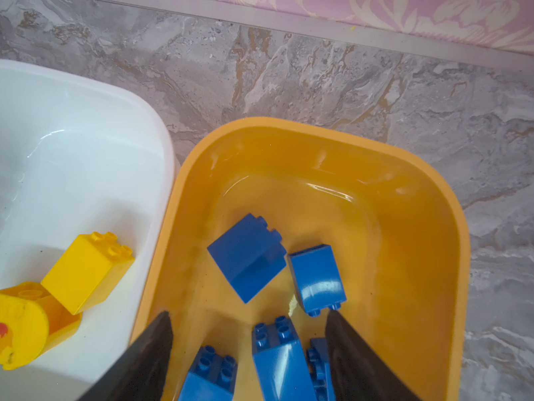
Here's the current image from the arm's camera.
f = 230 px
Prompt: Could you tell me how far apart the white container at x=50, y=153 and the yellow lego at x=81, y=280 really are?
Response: They're about 113 mm apart.

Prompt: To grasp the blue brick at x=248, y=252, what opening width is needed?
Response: Best guess: 44 mm.

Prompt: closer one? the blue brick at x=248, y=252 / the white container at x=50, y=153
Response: the blue brick

